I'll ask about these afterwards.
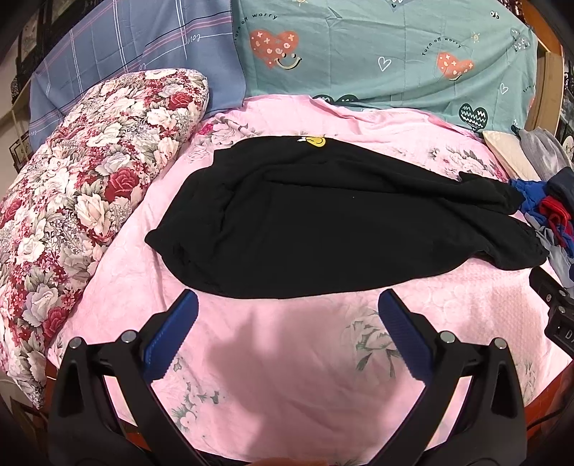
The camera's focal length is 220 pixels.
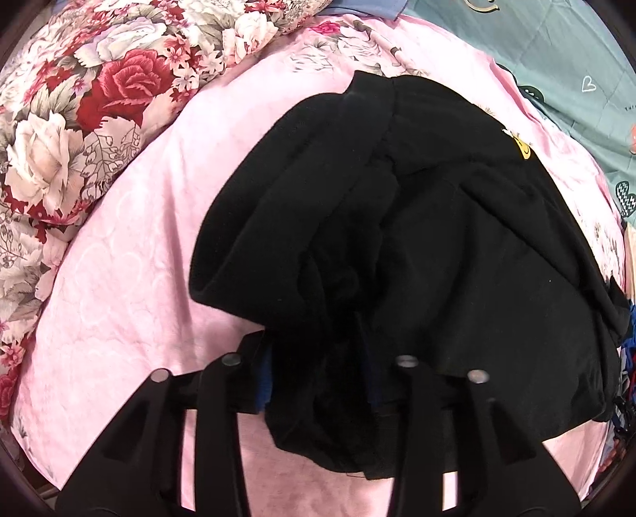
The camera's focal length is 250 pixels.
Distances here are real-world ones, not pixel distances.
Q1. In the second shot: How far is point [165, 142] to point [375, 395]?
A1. 21.5 centimeters.

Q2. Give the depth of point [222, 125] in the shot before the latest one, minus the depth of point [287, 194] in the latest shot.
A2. 42.6 centimeters.

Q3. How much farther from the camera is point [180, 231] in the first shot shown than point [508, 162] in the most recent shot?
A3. 11.6 centimeters.

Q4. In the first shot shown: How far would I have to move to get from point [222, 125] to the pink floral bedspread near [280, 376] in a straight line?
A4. 58.9 centimeters.

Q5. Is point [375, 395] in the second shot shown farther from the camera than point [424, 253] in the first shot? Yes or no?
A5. No.

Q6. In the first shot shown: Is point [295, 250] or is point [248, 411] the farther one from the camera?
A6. Point [295, 250].

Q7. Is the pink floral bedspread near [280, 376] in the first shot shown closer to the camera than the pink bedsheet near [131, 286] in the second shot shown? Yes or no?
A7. No.

